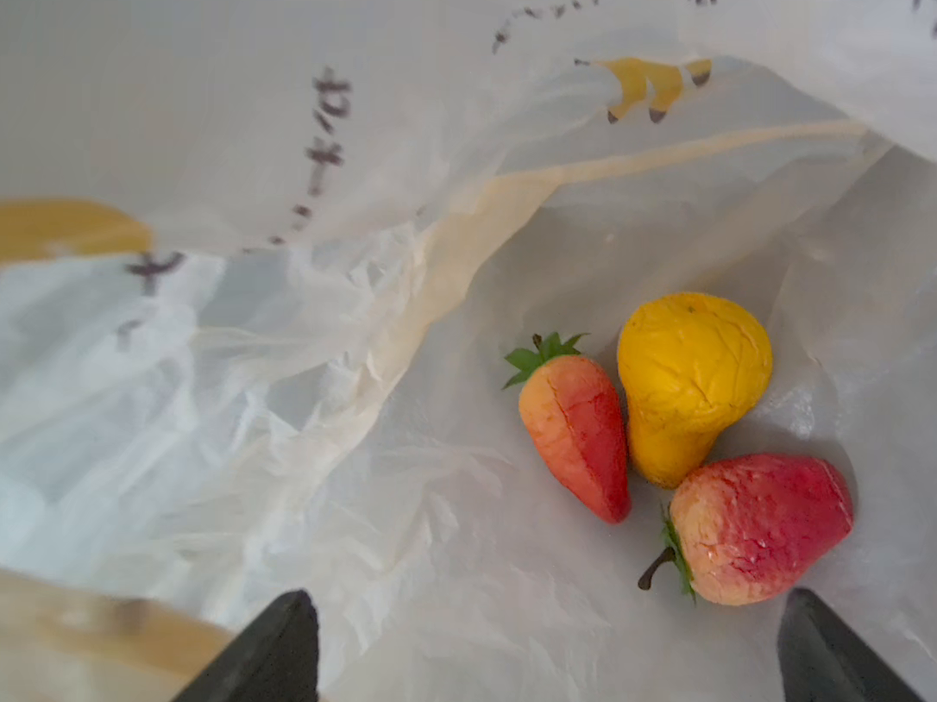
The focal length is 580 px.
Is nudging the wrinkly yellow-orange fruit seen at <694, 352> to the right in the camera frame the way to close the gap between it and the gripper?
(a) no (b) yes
(a) no

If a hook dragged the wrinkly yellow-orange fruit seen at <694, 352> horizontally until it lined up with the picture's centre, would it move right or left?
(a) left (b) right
(a) left

